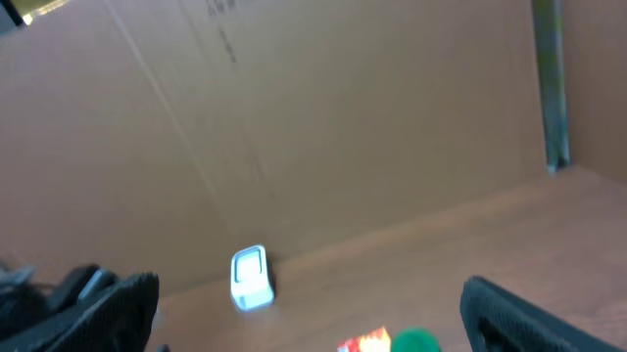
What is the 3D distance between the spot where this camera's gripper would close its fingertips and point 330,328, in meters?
0.575

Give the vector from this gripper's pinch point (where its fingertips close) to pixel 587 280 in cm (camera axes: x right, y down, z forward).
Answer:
(43.8, 13.2, 40.3)

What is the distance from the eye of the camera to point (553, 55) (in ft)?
2.200

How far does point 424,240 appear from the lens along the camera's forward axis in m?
0.727

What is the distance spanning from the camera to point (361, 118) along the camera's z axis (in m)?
0.732

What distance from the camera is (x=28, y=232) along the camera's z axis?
2.881ft

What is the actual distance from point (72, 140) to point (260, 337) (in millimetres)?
647

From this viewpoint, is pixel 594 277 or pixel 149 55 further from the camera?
pixel 149 55

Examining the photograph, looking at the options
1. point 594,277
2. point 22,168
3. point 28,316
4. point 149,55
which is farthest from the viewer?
point 22,168

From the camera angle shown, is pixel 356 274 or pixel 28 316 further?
pixel 356 274

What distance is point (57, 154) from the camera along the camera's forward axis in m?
0.786

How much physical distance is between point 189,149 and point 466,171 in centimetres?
67.7

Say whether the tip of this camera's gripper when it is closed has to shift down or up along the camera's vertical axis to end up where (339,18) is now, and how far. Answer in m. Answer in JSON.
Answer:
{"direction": "up", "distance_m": 0.360}

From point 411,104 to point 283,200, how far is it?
38.7 centimetres

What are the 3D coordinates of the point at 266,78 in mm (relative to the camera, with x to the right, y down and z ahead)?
(-97, -213, 704)

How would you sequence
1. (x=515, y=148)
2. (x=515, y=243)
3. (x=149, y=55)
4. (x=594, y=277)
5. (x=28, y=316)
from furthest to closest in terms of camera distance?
1. (x=515, y=148)
2. (x=149, y=55)
3. (x=515, y=243)
4. (x=594, y=277)
5. (x=28, y=316)

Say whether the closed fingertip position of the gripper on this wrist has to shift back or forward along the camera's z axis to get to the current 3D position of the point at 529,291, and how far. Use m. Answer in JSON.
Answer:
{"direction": "forward", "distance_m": 0.421}

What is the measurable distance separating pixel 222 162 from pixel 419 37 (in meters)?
0.528

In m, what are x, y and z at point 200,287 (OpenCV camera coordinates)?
(-0.316, 0.325, 0.906)

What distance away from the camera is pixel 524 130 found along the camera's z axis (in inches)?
28.81

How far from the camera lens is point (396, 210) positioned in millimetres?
817

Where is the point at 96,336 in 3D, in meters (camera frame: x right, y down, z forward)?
(-0.048, 0.036, 0.071)

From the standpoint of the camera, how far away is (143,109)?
735mm

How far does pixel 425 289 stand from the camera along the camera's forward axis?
1.967ft

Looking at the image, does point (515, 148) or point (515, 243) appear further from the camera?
point (515, 148)

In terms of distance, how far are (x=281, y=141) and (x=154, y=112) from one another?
304 millimetres

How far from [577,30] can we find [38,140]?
4.003 feet
